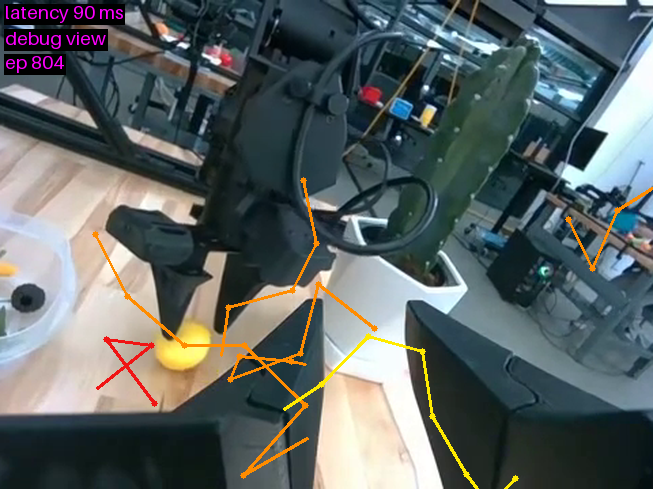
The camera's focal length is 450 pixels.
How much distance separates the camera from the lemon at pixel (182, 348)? 0.359 metres
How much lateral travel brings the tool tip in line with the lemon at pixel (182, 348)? 0.133 metres left
